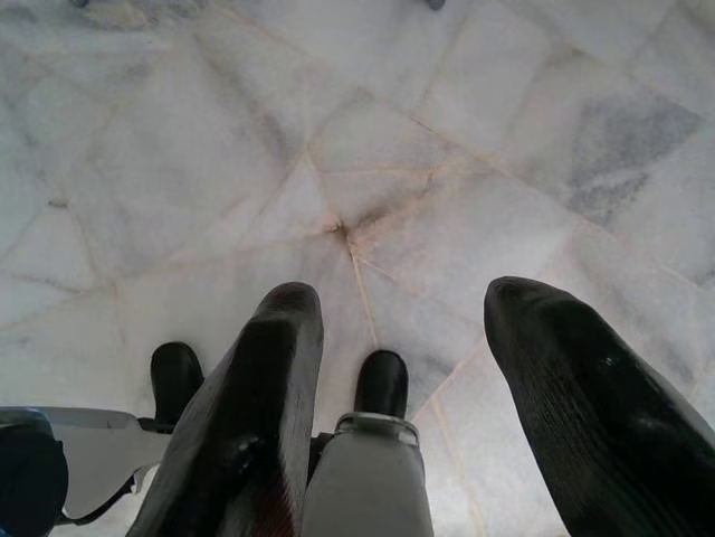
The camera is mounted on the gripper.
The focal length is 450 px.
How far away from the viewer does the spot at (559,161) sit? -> about 0.679 meters
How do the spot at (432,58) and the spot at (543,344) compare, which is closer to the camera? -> the spot at (543,344)
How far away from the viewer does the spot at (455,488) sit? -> about 0.610 meters
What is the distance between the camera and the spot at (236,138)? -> about 0.699 meters
